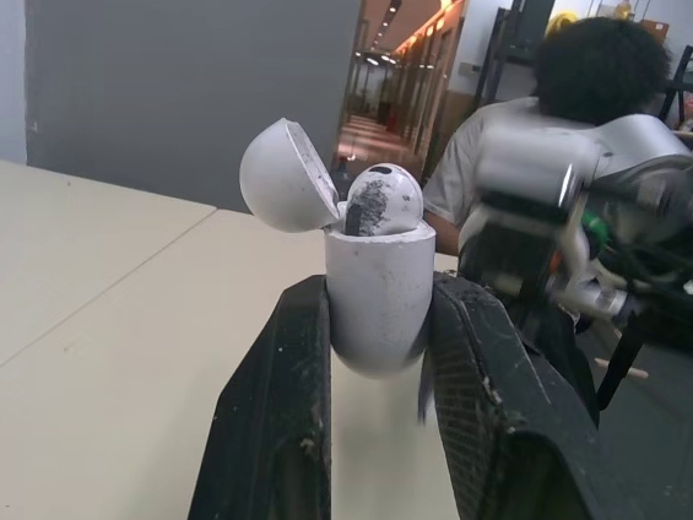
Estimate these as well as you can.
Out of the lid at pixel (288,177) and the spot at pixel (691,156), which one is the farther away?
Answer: the spot at pixel (691,156)
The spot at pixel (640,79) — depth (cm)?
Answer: approximately 82.8 centimetres
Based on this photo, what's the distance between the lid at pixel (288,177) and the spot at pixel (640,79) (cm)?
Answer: approximately 96.0 centimetres
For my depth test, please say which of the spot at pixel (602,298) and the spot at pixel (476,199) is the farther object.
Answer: the spot at pixel (602,298)
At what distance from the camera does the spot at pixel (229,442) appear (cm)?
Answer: approximately 6.1 centimetres
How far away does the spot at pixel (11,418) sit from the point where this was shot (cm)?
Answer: approximately 25.9 centimetres
